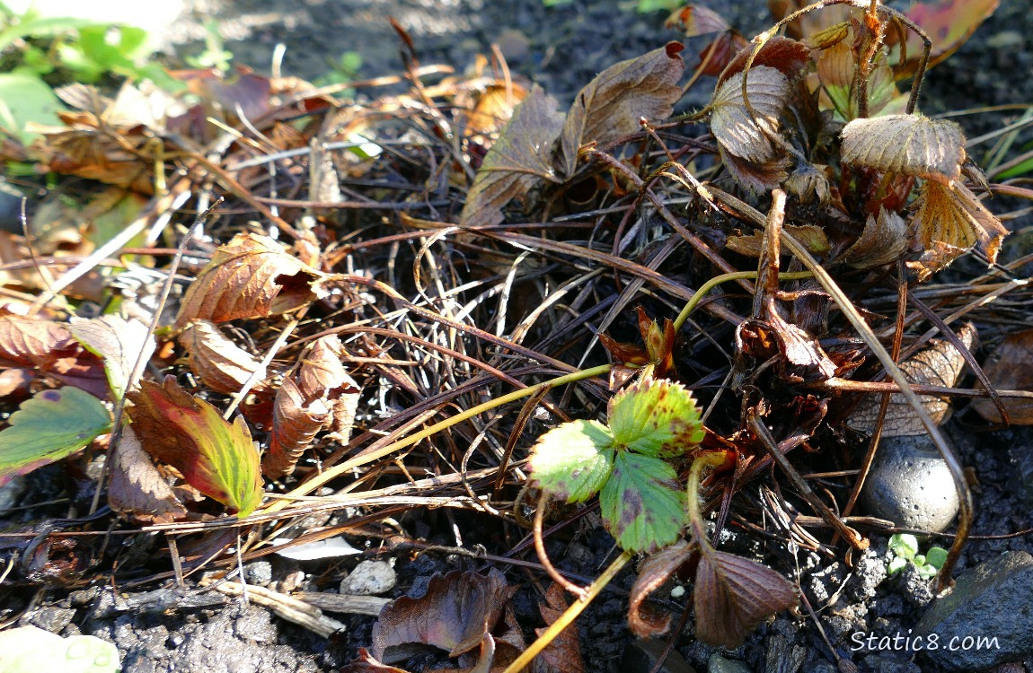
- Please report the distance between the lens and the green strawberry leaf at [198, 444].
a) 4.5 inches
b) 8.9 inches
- b) 8.9 inches
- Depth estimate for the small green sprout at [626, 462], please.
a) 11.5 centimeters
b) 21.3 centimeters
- b) 21.3 centimeters
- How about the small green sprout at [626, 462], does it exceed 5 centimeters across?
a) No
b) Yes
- a) No
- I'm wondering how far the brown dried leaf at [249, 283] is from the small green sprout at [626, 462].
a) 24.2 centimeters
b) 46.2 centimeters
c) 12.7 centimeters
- c) 12.7 centimeters
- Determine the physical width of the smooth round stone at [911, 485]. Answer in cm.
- 2.6 centimeters
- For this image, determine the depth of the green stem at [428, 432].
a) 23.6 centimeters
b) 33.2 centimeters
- a) 23.6 centimeters
